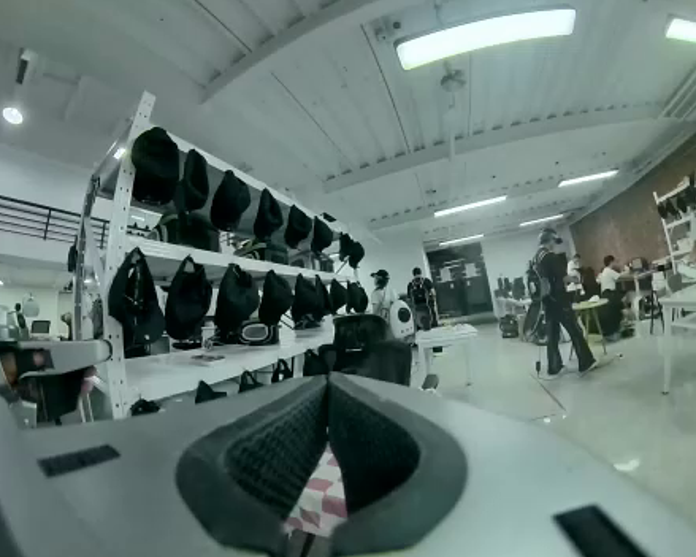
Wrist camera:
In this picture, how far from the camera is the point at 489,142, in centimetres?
229.5 cm.
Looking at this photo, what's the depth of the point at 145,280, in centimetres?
53.4 cm.
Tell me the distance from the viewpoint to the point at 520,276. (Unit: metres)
4.263 m.
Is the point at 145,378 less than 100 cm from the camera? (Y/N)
Y.
